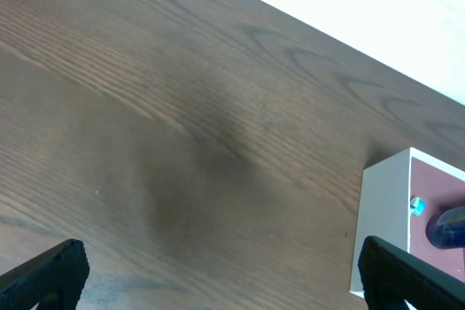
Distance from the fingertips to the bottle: 43 centimetres.
